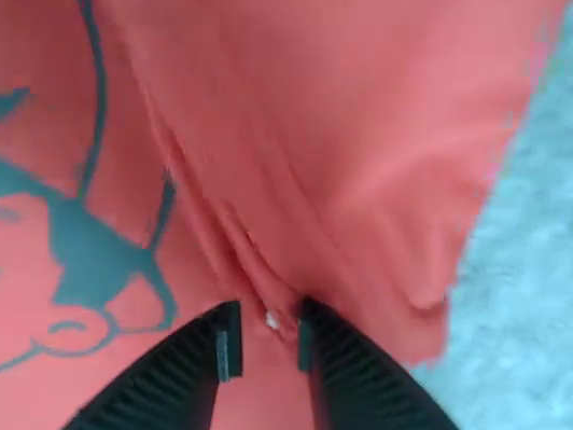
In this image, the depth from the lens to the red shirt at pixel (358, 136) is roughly 11.8 centimetres.
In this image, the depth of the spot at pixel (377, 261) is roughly 13.3 centimetres.
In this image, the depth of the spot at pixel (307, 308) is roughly 12.7 centimetres.
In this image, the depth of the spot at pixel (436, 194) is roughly 12.3 centimetres.
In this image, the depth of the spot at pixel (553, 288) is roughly 14.2 centimetres.
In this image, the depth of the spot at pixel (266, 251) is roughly 13.2 centimetres.
